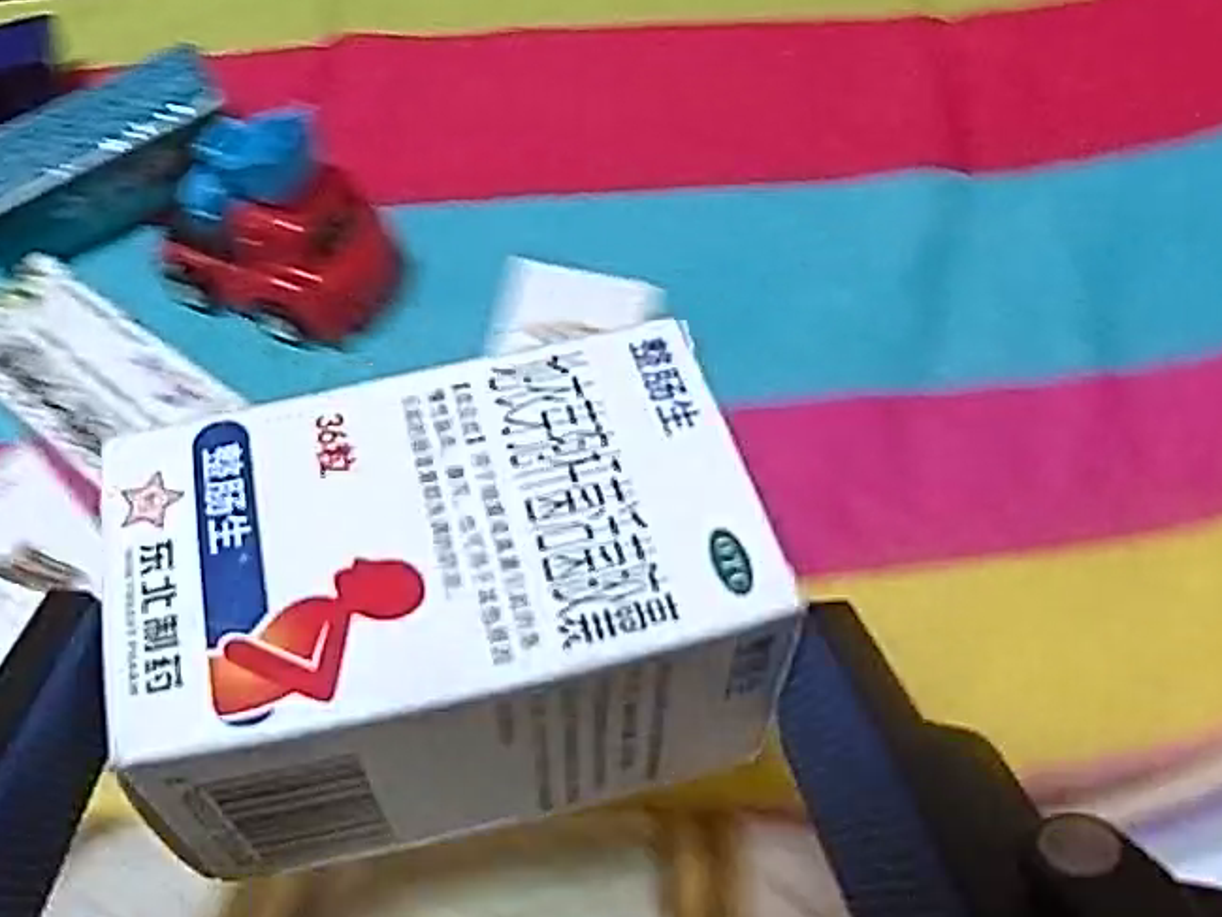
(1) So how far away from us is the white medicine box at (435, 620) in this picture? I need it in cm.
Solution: 10.3 cm.
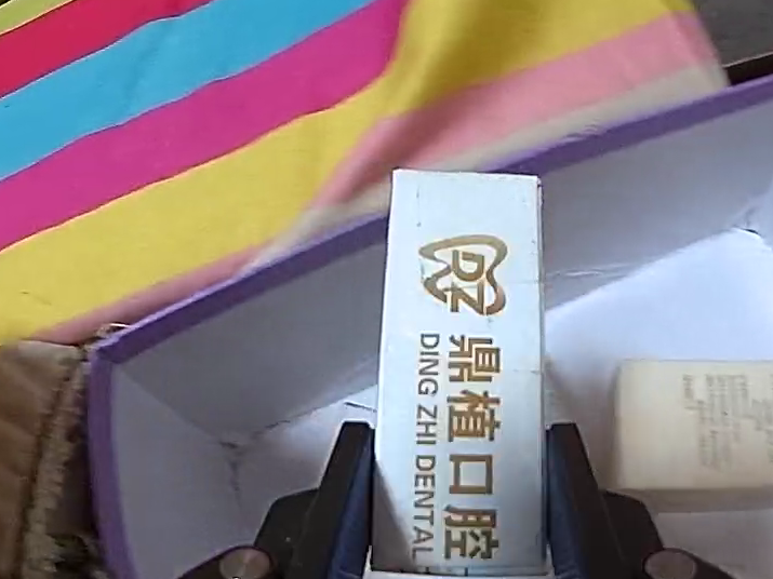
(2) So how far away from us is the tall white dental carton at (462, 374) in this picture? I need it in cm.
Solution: 11.7 cm.
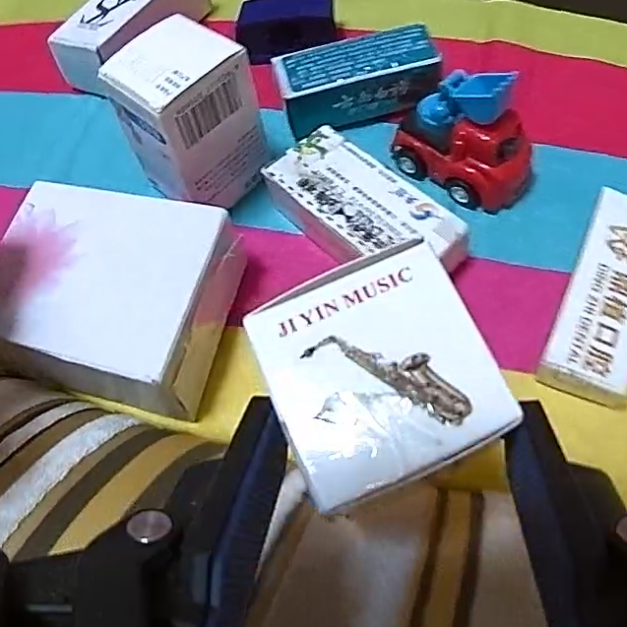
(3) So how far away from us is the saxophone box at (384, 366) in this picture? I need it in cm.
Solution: 10.5 cm.
